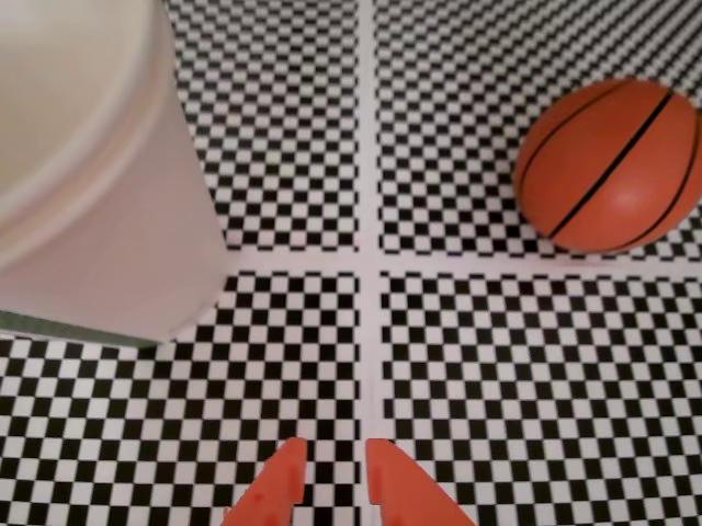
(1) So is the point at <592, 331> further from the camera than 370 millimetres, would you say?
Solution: No
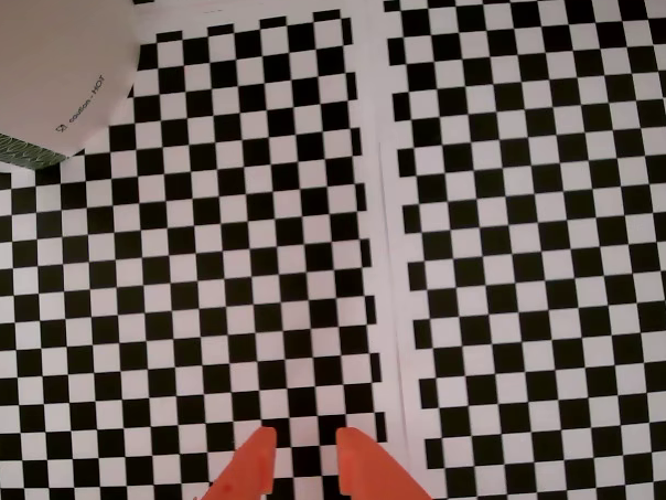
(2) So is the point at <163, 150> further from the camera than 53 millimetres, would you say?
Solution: Yes
